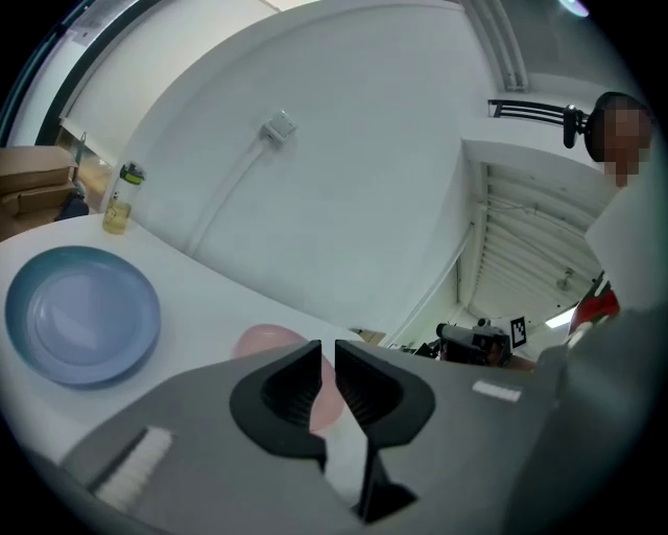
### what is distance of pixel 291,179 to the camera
19 inches.

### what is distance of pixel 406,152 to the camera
26 inches.

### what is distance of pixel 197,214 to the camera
15 inches.

